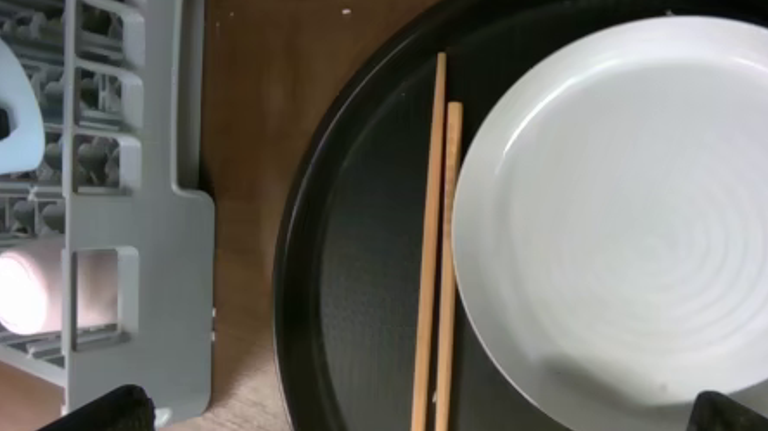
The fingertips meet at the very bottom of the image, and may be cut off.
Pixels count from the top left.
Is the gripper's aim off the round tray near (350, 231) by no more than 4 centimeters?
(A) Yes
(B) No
(B) No
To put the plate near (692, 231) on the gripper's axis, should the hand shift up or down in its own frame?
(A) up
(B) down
(B) down
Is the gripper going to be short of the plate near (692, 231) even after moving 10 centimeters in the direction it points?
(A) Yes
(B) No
(A) Yes
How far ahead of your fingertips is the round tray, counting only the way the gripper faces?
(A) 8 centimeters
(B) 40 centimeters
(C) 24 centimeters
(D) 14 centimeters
(C) 24 centimeters
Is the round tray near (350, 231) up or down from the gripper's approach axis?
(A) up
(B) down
(B) down
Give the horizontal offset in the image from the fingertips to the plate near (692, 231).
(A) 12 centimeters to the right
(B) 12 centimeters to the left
(A) 12 centimeters to the right
